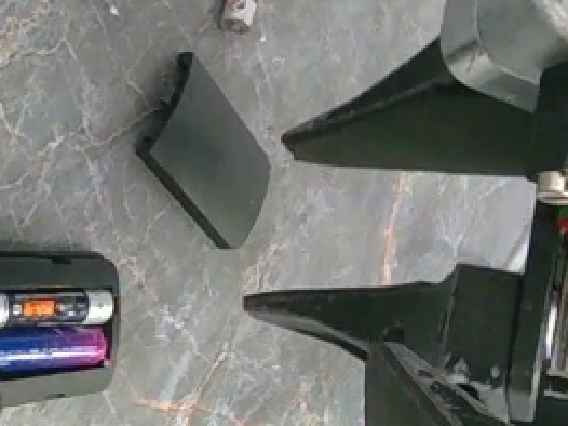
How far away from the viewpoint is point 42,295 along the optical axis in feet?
0.72

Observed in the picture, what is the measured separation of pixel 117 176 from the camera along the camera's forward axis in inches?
10.29

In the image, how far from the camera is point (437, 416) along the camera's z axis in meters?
0.11

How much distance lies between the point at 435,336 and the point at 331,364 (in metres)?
0.19

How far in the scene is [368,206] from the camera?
15.75 inches

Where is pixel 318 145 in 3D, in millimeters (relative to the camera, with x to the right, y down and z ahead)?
(9, -20, 284)

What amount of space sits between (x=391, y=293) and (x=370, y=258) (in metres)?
0.18

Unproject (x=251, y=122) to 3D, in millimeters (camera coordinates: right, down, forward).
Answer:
(-12, -31, 320)

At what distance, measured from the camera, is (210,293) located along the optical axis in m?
0.30

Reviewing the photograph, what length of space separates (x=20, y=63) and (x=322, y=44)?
6.32 inches

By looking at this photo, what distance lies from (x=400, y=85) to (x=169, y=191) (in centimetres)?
7.8

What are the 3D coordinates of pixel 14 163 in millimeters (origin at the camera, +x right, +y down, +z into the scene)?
(-67, -12, 227)

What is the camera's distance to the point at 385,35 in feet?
1.35

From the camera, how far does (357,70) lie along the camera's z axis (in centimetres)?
39.1

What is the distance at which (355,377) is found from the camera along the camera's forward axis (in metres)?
0.39

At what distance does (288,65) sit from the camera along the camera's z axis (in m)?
0.34

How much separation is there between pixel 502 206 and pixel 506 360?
383 mm
